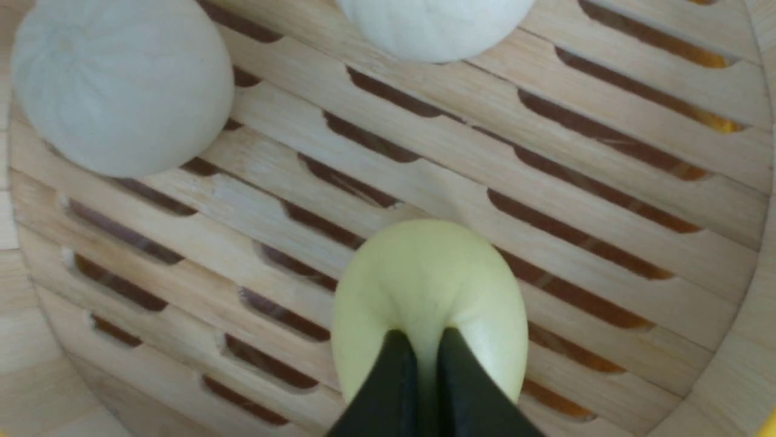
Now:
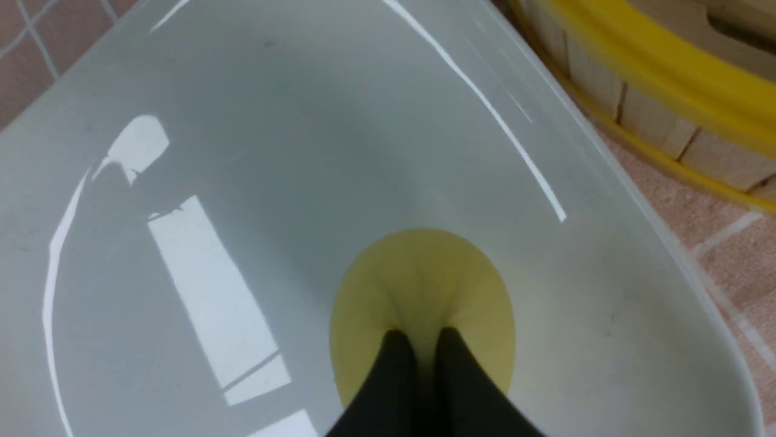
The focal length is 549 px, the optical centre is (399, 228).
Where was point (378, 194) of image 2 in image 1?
out of view
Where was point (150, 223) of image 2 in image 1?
out of view
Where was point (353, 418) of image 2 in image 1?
on the gripper
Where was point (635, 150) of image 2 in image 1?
out of view
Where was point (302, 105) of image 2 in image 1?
out of view
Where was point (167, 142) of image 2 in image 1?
out of view
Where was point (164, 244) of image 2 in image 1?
out of view
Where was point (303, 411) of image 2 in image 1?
out of view
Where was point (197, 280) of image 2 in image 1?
out of view
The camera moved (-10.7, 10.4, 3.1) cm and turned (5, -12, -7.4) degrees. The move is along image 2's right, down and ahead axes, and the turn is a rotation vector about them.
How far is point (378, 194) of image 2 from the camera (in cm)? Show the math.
Same point in image 1: out of view, so can't triangulate
Depth ≈ 18.6 cm
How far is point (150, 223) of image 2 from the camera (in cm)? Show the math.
Same point in image 1: out of view, so can't triangulate
Depth ≈ 21.9 cm
